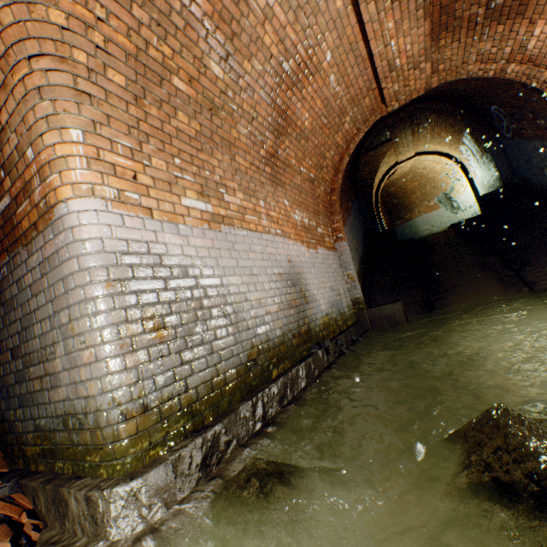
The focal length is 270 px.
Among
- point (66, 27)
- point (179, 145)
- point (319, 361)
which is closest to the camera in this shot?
point (66, 27)

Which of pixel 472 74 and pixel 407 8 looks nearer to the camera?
pixel 407 8

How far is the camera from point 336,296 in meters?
5.26

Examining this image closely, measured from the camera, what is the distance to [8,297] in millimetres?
2164

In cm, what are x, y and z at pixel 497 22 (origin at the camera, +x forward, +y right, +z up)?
(398, 327, 365)

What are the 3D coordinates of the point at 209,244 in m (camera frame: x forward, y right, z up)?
(2.57, -0.60, 0.28)

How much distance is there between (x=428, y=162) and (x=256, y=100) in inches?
599

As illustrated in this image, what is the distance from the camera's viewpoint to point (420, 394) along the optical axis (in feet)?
9.02

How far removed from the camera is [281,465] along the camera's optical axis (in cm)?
160

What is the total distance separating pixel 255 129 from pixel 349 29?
6.51 ft

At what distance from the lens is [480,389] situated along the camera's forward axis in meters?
2.90

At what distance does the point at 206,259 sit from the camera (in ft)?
8.10

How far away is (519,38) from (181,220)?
5737 mm

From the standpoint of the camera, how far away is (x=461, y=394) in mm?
2908

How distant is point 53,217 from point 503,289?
726 cm

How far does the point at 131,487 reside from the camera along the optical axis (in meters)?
1.42

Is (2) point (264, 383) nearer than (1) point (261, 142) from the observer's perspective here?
Yes

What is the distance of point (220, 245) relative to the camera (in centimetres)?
269

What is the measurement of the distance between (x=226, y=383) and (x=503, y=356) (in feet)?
12.1

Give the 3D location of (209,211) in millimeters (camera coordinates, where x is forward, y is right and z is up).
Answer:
(2689, -626, 609)

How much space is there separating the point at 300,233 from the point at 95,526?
3969mm

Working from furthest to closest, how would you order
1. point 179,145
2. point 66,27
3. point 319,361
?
1. point 319,361
2. point 179,145
3. point 66,27

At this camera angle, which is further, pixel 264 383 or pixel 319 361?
pixel 319 361
